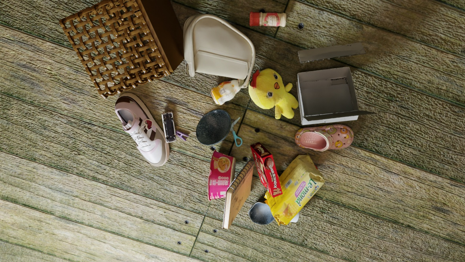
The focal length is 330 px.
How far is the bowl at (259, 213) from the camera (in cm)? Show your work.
Opposite edges: (248, 214), (272, 214)
True span ≈ 9.3 cm
Apparent span = 272 − 248 = 24 px
Distance from the camera = focal length × true span / apparent span = 330 × 9.3 / 24 = 127.9 cm
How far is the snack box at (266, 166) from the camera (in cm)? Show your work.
Opposite edges: (258, 142), (275, 197)
True span ≈ 19.9 cm
Apparent span = √((275 − 258)² + (197 − 142)²) = 58 px
Distance from the camera = focal length × true span / apparent span = 330 × 19.9 / 58 = 113.2 cm
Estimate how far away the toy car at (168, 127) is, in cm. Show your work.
Opposite edges: (166, 112), (171, 142)
True span ≈ 10.6 cm
Apparent span = √((171 − 166)² + (142 − 112)²) = 30 px
Distance from the camera = focal length × true span / apparent span = 330 × 10.6 / 30 = 116.6 cm
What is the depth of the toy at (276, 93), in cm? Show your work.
Opposite edges: (252, 75), (298, 107)
True span ≈ 17.7 cm
Apparent span = √((298 − 252)² + (107 − 75)²) = 56 px
Distance from the camera = focal length × true span / apparent span = 330 × 17.7 / 56 = 104.3 cm
